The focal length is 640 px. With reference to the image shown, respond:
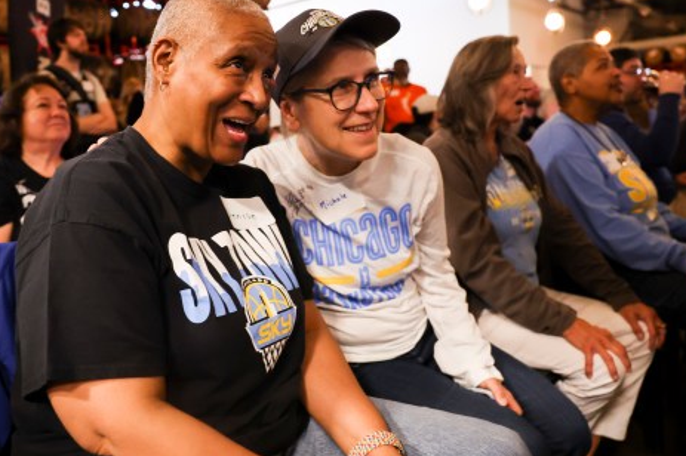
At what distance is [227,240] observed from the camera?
114cm

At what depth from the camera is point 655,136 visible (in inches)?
128

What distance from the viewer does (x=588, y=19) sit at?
15.3m

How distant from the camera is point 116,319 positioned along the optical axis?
2.90ft

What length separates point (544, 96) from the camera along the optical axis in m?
8.61

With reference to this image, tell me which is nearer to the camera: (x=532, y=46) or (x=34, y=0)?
(x=34, y=0)

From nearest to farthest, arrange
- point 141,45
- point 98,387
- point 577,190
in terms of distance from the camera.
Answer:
point 98,387 < point 577,190 < point 141,45

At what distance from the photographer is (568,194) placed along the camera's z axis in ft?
8.59

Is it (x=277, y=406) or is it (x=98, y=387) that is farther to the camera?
(x=277, y=406)

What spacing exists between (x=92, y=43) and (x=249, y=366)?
218 inches

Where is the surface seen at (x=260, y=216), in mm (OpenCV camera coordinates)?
(-166, -22, 1276)

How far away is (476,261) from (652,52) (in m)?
14.0

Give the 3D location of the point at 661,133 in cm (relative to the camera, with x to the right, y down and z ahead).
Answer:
(156, -46, 323)

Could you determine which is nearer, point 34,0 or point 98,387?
point 98,387

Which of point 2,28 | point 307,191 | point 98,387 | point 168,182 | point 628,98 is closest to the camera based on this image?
point 98,387

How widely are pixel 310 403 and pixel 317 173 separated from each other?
61cm

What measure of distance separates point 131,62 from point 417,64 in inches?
289

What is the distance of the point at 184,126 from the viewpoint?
1107mm

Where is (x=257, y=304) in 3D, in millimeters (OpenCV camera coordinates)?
(-150, 133, 1113)

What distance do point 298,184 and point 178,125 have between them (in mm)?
548

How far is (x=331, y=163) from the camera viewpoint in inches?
64.5

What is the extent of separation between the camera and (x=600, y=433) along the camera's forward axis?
2.08m

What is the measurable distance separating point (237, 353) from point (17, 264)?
0.38m
